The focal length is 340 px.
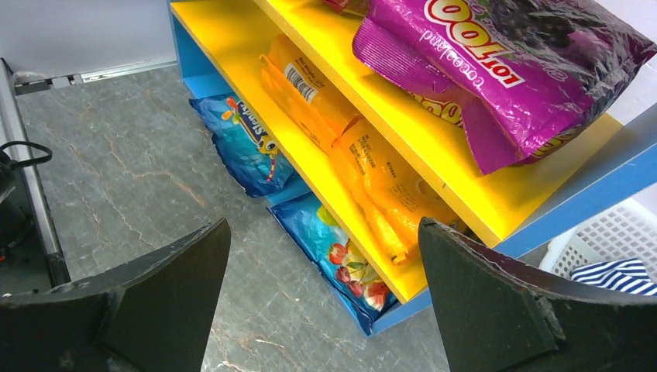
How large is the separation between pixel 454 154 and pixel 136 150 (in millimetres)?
446

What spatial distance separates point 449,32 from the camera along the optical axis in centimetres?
17.9

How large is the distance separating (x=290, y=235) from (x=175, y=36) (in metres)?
0.348

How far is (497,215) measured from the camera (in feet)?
0.651

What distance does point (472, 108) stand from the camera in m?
0.193

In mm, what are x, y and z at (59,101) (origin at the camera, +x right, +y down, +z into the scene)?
(-402, -128, 499)

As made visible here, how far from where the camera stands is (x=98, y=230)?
410mm

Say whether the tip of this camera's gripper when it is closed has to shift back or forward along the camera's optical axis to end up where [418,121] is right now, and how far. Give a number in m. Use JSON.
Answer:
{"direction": "forward", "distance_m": 0.079}

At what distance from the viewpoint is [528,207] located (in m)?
0.206

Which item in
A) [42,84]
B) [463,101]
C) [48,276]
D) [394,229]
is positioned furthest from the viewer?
[42,84]

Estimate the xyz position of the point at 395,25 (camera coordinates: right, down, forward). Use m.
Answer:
(0.040, -0.093, 0.192)

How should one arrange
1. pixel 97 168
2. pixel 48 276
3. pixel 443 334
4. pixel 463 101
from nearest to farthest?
pixel 443 334, pixel 463 101, pixel 48 276, pixel 97 168

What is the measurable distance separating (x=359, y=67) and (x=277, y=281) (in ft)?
0.940

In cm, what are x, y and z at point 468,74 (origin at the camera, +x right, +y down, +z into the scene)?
(7.3, -5.8, 17.2)

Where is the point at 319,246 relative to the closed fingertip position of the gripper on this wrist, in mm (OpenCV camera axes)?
(-7, 57, 267)

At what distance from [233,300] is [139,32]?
1.661ft

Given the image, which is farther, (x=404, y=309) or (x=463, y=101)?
(x=404, y=309)

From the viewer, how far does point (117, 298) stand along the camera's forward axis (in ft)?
0.229

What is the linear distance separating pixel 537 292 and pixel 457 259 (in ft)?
0.124

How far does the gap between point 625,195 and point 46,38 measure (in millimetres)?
730

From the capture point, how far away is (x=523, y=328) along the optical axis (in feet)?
0.232

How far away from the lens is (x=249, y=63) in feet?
1.382

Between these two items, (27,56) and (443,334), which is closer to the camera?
(443,334)

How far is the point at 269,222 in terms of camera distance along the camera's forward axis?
1.531 feet

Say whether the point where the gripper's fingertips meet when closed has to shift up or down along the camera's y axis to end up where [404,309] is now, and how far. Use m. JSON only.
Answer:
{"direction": "down", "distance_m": 0.096}

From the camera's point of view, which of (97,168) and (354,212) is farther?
(97,168)

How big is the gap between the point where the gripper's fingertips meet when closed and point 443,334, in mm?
64
